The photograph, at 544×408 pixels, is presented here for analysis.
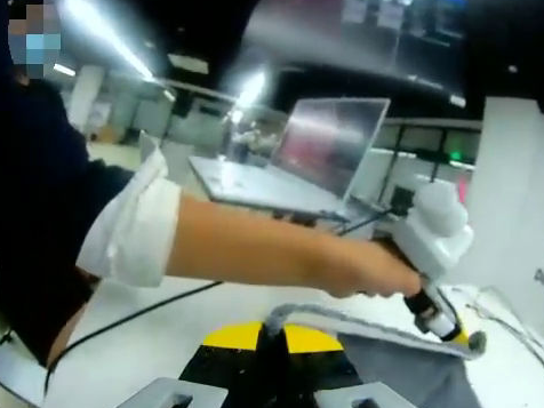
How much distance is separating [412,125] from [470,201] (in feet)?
7.534

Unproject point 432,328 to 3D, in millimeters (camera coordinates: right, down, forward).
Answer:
(164, 124, 182)

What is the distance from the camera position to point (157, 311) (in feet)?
0.736

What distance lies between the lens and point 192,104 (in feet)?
13.167

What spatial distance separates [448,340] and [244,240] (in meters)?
0.244

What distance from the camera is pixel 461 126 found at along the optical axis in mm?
2652

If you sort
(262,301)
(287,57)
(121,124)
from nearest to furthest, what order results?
(262,301) → (287,57) → (121,124)

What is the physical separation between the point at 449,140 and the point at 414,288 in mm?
3910

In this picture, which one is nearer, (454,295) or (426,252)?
(426,252)

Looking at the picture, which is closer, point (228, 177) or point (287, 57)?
point (228, 177)

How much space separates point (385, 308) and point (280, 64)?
621mm

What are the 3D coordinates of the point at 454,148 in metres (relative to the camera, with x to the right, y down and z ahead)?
(2.729, -0.860, 2.812)

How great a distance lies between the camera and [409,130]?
374.1 centimetres

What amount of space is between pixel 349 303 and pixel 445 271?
0.229 meters

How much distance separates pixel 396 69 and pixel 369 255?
42.5 cm

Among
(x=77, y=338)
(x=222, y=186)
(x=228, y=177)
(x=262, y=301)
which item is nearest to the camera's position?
(x=77, y=338)

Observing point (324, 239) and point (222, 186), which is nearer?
point (324, 239)

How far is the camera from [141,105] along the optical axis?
3.616 metres

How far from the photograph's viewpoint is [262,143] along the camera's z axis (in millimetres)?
3940

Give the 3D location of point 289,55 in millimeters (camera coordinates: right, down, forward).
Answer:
(49, -389, 548)

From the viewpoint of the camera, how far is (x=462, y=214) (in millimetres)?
172

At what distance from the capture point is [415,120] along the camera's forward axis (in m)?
3.547

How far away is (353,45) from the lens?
1.476ft
